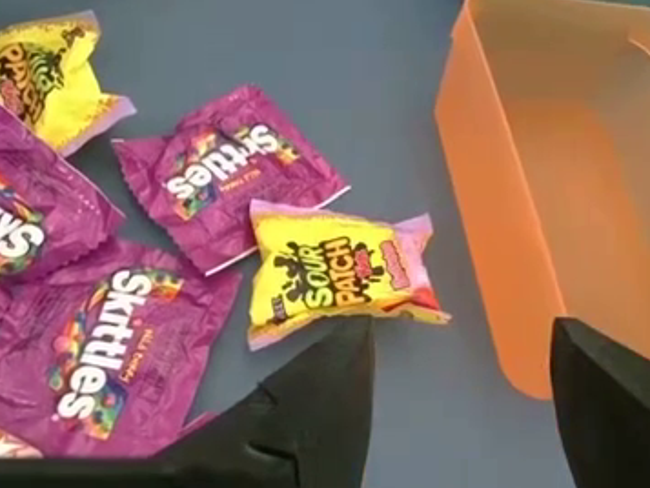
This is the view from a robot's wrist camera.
Q1. Turn this picture upside down. Is the yellow packet seen at (28,61) then on the right or left of the magenta packet seen at (237,157)?
A1. right

Q2. With y measured upward from the image's bottom edge, is the y of the yellow packet seen at (28,61) less than the y of the magenta packet seen at (237,157)?
A2. no

Q3. In a mirrored, selfie-style preview of this shot, which way from the yellow packet seen at (28,61) is the magenta packet seen at (237,157): left or right?
A3. left

